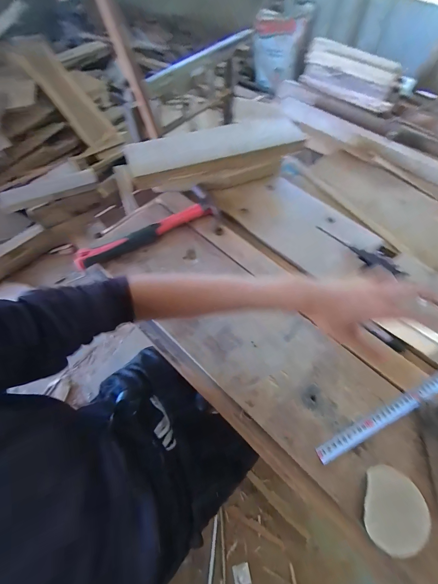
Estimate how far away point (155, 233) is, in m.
0.55
